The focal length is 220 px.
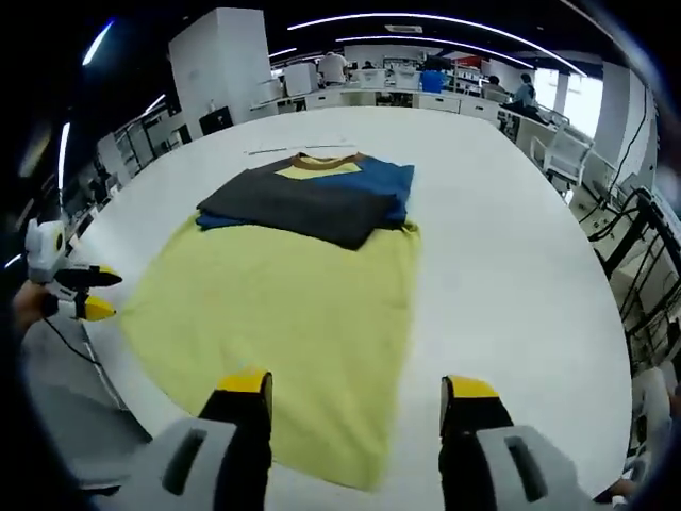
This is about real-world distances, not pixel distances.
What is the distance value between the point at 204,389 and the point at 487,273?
10.81 inches

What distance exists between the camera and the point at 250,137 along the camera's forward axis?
2.103 ft

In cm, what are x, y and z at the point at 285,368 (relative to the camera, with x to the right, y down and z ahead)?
(-4.9, 7.1, 14.9)

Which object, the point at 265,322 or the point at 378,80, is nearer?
the point at 265,322

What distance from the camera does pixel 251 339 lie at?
0.543ft

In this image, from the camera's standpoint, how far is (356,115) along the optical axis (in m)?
0.672

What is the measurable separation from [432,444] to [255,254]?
9.34 inches

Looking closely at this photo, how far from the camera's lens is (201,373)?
0.145 meters

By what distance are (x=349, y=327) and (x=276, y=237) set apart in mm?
140

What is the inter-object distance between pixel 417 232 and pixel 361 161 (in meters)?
0.201

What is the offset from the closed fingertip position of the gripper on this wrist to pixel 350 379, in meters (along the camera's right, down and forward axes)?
(-0.012, 0.018, 0.014)

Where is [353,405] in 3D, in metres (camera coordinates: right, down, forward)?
(0.001, 0.088, 0.129)

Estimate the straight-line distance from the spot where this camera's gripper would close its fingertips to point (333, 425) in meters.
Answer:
0.050

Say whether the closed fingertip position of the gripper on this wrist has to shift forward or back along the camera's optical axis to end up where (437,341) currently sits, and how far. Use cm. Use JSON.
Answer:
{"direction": "forward", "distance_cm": 2.6}

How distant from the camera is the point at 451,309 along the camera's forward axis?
0.170m

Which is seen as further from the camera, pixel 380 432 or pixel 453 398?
pixel 380 432

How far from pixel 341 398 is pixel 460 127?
785mm

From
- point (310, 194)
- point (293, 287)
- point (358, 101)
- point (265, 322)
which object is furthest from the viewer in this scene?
point (358, 101)

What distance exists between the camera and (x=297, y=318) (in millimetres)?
176

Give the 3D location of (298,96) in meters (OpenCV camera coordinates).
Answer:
(-0.573, -1.875, 1.805)

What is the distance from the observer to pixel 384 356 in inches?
5.91

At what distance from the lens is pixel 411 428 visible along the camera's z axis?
11.6cm

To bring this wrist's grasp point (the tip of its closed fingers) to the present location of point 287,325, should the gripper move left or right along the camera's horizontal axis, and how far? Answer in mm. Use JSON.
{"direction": "left", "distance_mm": 63}

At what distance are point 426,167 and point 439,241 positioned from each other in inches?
7.55

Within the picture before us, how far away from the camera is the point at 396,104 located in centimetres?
362.2

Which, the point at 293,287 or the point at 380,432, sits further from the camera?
the point at 293,287

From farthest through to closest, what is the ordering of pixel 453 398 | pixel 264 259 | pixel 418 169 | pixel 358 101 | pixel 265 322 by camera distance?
pixel 358 101 > pixel 418 169 > pixel 264 259 > pixel 265 322 > pixel 453 398
